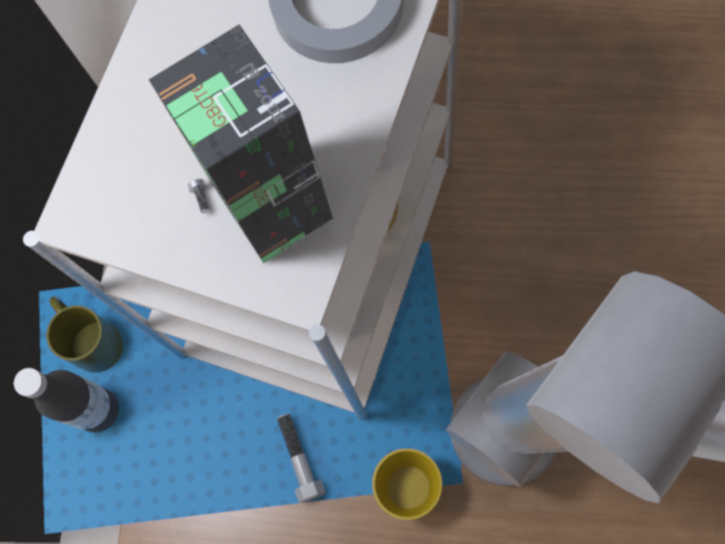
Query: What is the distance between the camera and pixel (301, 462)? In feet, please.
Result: about 4.1 ft
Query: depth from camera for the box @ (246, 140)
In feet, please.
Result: about 2.0 ft
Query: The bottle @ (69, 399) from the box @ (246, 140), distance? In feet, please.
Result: about 2.1 ft
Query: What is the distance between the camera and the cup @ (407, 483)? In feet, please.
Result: about 4.1 ft
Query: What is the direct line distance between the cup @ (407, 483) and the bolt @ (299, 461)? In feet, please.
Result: about 0.5 ft
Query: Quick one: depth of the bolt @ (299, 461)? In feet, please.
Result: about 4.1 ft
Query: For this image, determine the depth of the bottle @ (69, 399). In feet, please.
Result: about 3.7 ft
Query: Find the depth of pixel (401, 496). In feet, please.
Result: about 4.1 ft
